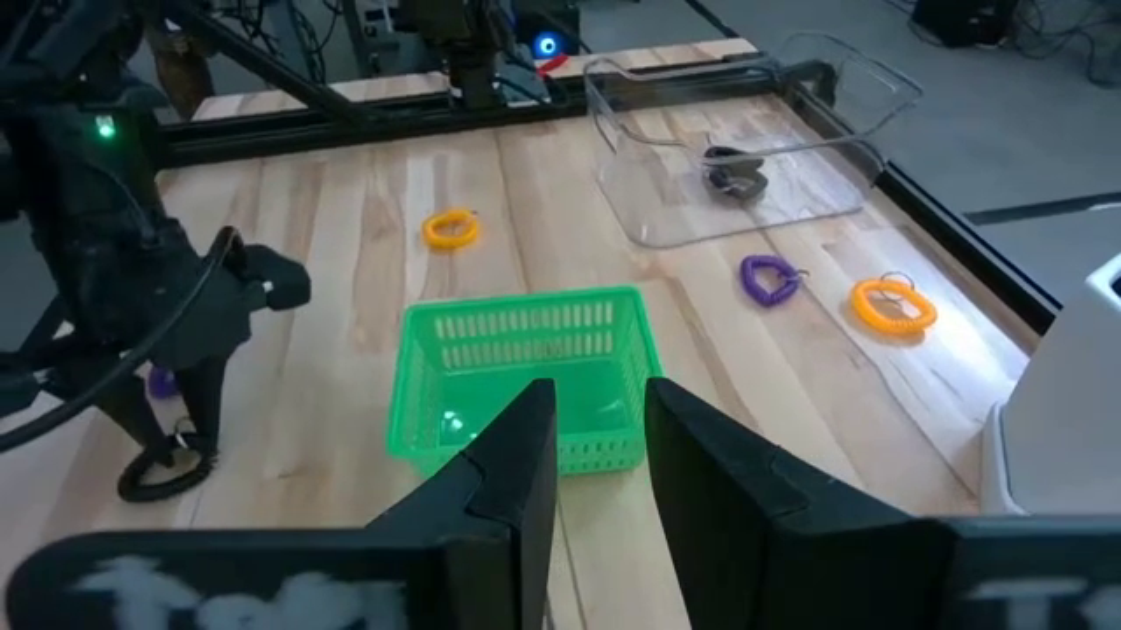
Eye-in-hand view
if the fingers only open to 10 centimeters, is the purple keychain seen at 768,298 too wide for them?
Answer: no
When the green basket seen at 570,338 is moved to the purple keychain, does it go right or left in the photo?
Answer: right
